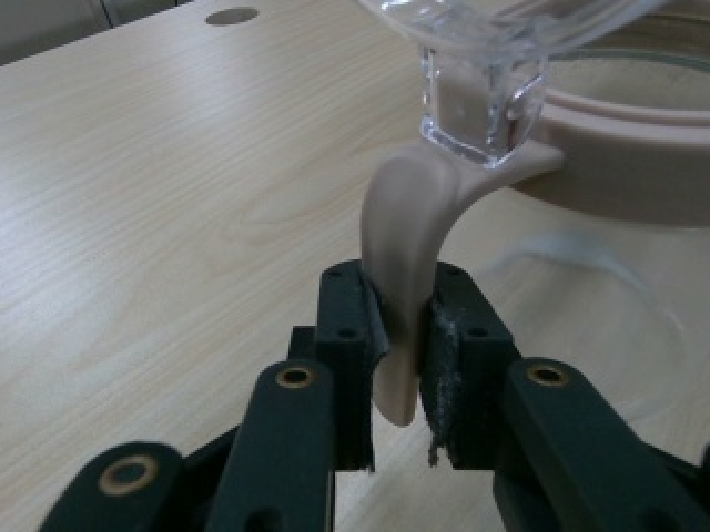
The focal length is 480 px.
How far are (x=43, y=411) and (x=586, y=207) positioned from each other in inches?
6.64

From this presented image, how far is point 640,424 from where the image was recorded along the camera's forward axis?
0.447 feet

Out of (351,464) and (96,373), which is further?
(96,373)

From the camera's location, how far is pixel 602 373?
0.489 ft

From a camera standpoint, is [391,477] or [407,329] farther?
[391,477]

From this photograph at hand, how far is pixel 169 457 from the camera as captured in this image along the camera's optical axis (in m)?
0.058

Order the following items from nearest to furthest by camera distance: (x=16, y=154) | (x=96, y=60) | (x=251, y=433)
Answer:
(x=251, y=433)
(x=16, y=154)
(x=96, y=60)

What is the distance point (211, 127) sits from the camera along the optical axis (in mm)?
286

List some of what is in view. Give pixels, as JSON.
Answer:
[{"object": "beige seal ring", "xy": [682, 156]}]

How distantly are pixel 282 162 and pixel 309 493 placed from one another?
0.218m

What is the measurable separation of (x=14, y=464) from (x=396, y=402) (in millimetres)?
124

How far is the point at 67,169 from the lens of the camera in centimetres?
26.4

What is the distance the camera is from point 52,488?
0.136m

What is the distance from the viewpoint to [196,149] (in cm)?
26.9

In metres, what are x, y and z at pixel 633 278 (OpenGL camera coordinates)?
(0.101, -0.004, -0.174)

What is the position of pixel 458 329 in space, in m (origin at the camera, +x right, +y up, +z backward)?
(0.016, -0.010, -0.074)

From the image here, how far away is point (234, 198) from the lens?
23.1cm

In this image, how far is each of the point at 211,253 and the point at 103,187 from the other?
0.091 metres
